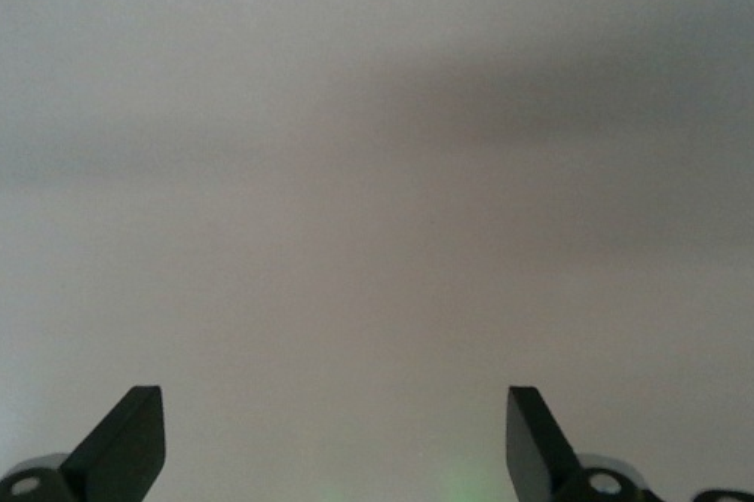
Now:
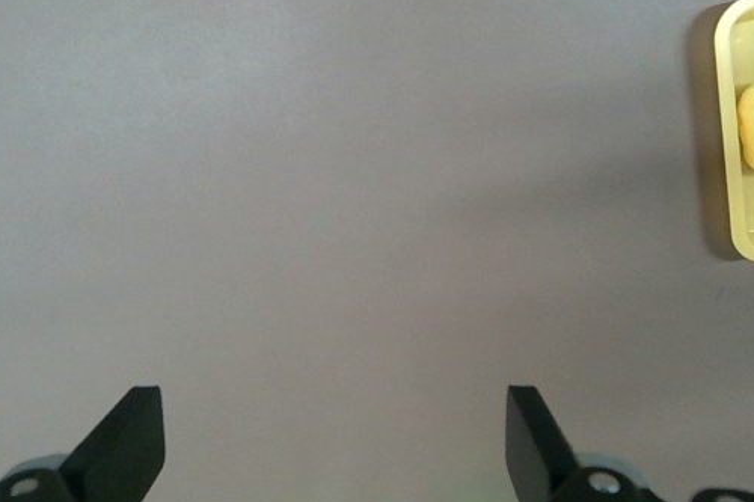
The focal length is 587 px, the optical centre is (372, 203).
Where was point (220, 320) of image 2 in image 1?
[131, 291]
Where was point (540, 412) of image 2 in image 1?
on the gripper
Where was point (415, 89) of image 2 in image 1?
out of view
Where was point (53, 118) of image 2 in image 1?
out of view
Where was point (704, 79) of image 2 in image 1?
out of view
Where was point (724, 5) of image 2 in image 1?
out of view
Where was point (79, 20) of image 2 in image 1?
out of view
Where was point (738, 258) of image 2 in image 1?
out of view
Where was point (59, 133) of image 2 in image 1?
out of view
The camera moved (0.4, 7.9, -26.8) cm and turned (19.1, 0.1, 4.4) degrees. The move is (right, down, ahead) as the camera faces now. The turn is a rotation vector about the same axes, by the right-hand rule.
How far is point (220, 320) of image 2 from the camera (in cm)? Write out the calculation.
Match in image 1: (131, 291)
Lens distortion: small
Corrected for the turn = (131, 291) rotated by (-19.1, -0.1, -4.4) degrees = (117, 532)
Shift in y = 532 − 320 = 212 px
Pixels from centre = 532 − 203 = 329 px
Depth = (focal length × move down − pixels from centre × move ahead) ÷ shift = (587 × 7.9 − 329 × (-26.8)) ÷ 212 = (4637.3 − (-8817.2)) ÷ 212 = 13454.5 ÷ 212 = 63.5 cm
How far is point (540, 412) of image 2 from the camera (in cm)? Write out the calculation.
Match in image 1: it moves with the camera, so can't triangulate
Estimated depth ≈ 13.4 cm
